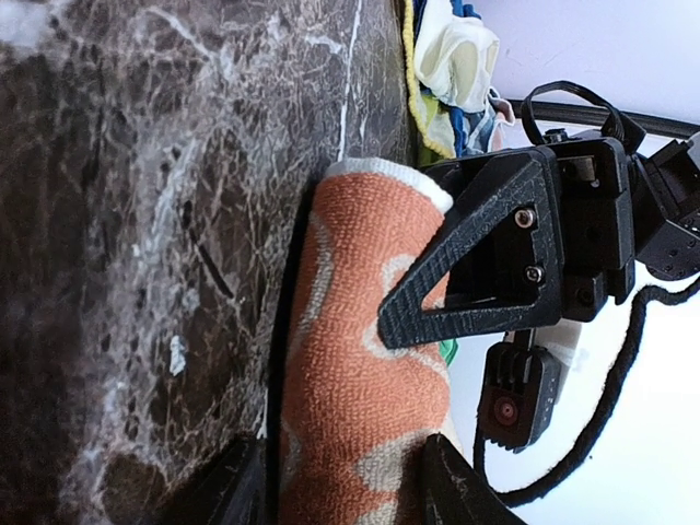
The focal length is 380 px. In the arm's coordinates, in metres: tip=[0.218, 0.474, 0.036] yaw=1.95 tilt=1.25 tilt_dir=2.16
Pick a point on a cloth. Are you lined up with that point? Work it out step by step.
Cloth: at (363, 405)
Where the gripper would land, going straight down: (341, 453)
Gap right in the image ≈ 0.002 m
Gap up in the image ≈ 0.016 m
Image right, in the arm's axes = (cos(yaw), sin(yaw)) = (cos(1.95), sin(1.95)) = (-0.370, 0.929)
Image up, in the arm's axes = (-sin(yaw), cos(yaw)) = (-0.929, -0.370)
Move = gap right · image right + gap up · image up = 0.002 · (-0.370, 0.929) + 0.016 · (-0.929, -0.370) = (-0.016, -0.004) m
Target = tip + move = (0.218, 0.474) + (-0.016, -0.004) = (0.202, 0.470) m
Length of the move = √((-0.016)² + (-0.004)²) = 0.016 m
Lined up (within 0.02 m)? 0.016 < 0.02, so yes
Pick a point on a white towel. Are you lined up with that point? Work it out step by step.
White towel: at (455, 54)
Where the gripper would land, going straight down: (341, 453)
Gap right in the image ≈ 0.242 m
Gap up in the image ≈ 0.174 m
Image right, in the arm's axes = (cos(yaw), sin(yaw)) = (cos(1.95), sin(1.95)) = (-0.370, 0.929)
Image up, in the arm's axes = (-sin(yaw), cos(yaw)) = (-0.929, -0.370)
Move = gap right · image right + gap up · image up = 0.242 · (-0.370, 0.929) + 0.174 · (-0.929, -0.370) = (-0.251, 0.160) m
Target = tip + move = (0.218, 0.474) + (-0.251, 0.160) = (-0.033, 0.634) m
Length of the move = √((-0.251)² + 0.160²) = 0.298 m
Lined up (within 0.02 m)? 0.298 ≥ 0.02, so no
